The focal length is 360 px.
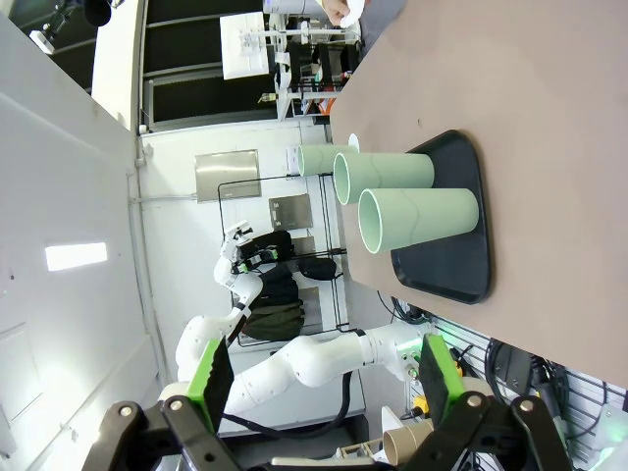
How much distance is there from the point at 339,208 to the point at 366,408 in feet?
8.917

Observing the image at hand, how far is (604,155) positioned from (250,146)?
423.1 centimetres

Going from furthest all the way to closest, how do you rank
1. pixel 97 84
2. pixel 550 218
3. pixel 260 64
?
pixel 97 84, pixel 260 64, pixel 550 218

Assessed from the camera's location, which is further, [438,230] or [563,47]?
[438,230]

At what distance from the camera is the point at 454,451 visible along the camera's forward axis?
0.267 ft

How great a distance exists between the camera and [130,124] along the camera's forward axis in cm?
351.7

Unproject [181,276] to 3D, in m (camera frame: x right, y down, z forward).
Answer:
(-1.605, 0.326, 4.046)

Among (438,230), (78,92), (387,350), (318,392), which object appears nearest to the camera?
(438,230)

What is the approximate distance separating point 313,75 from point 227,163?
162.8 cm

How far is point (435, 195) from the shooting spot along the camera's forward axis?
1.514ft

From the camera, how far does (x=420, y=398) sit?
88.8cm

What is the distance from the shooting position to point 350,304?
429.1 cm

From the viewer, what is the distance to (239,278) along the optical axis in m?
1.149

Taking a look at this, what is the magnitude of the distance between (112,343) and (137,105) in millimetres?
2758

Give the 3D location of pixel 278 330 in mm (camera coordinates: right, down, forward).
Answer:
(-434, 939, 4038)

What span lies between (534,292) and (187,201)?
410.4cm

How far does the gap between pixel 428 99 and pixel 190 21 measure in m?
4.619

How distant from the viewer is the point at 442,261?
1.963 feet

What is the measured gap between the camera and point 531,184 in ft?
1.192

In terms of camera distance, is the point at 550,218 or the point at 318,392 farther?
the point at 318,392

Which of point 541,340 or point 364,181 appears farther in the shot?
point 364,181

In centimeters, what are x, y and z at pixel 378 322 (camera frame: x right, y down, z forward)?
(61.1, 71.9, 341.0)

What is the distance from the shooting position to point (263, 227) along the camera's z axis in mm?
4256
